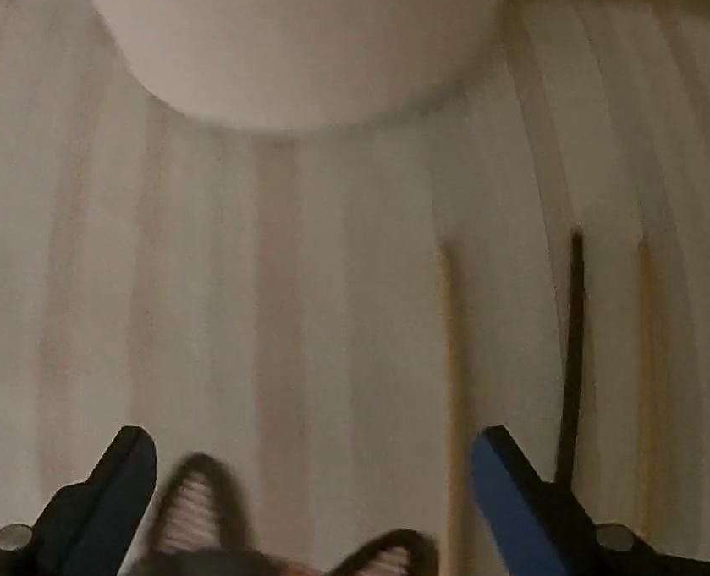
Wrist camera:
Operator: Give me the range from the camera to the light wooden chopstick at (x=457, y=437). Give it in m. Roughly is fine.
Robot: 0.16 m.
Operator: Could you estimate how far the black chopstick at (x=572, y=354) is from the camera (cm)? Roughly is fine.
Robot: Roughly 16 cm.
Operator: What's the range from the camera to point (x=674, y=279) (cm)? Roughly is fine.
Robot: Looks like 17 cm.
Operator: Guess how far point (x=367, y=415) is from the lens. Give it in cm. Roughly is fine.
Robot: The camera is 16 cm from point (x=367, y=415).
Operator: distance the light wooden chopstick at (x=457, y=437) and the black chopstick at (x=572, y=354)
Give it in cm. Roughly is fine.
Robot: Estimated: 5 cm.
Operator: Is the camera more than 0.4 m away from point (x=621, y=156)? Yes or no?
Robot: No.
